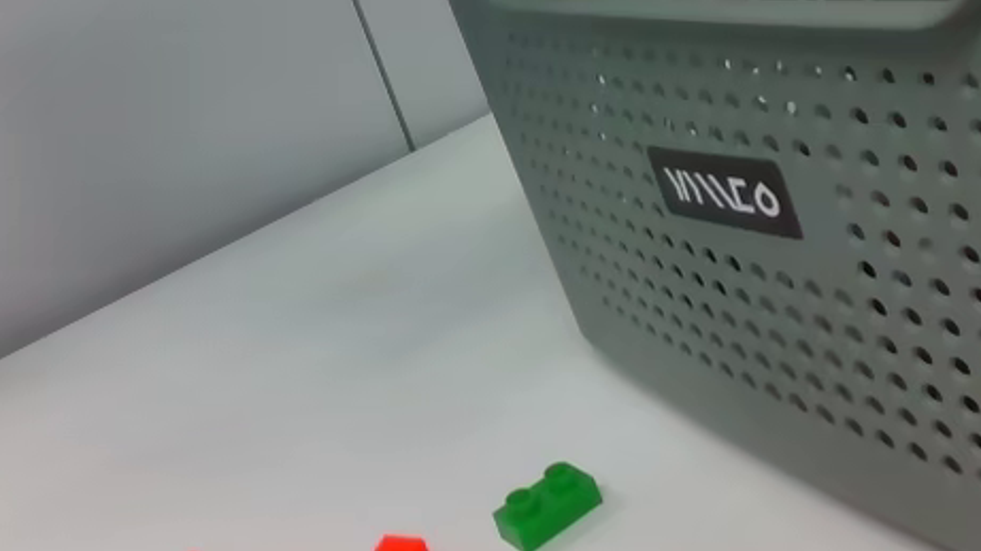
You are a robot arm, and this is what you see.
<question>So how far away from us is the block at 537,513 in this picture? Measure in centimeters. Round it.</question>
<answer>about 41cm</answer>
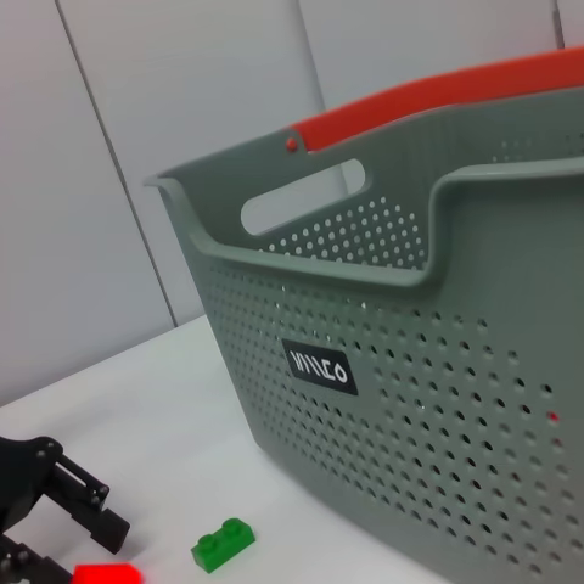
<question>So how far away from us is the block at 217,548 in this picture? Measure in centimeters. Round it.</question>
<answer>about 40cm</answer>
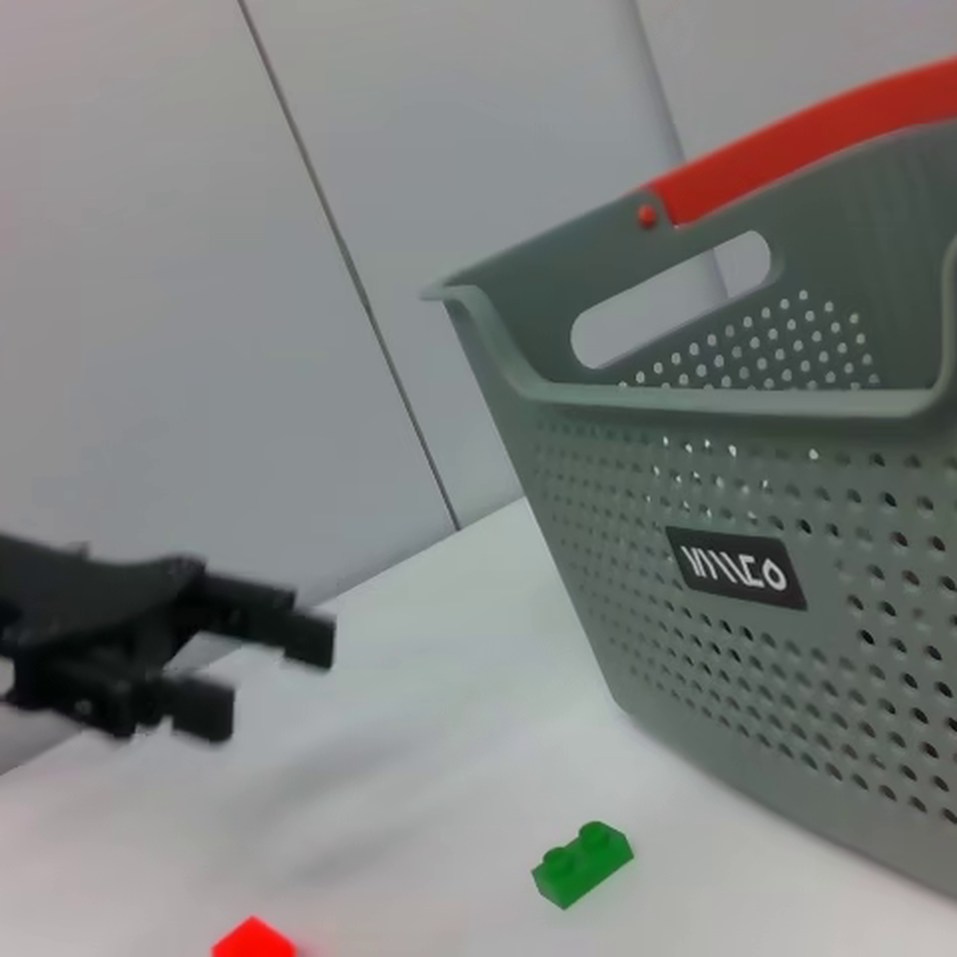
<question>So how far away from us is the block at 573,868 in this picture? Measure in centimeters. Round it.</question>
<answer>about 41cm</answer>
